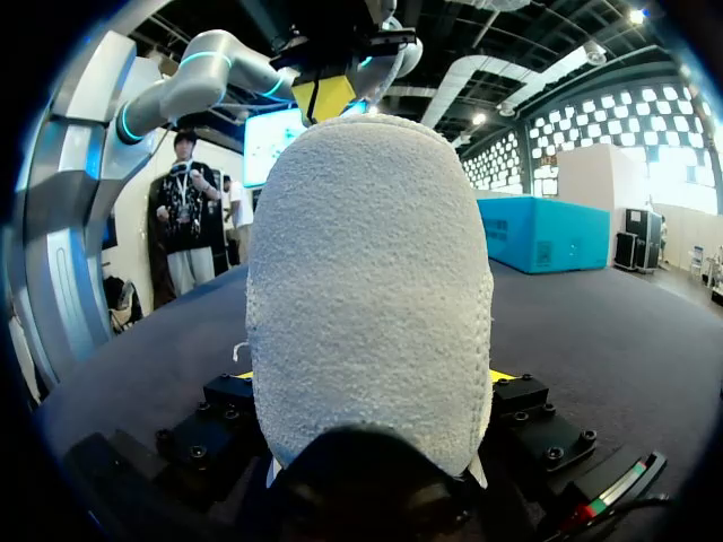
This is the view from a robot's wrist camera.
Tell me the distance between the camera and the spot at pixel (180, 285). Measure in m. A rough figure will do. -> 1.4
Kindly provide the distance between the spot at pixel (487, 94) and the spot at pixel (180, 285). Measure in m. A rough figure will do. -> 6.4
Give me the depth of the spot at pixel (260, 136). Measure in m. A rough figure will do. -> 1.5
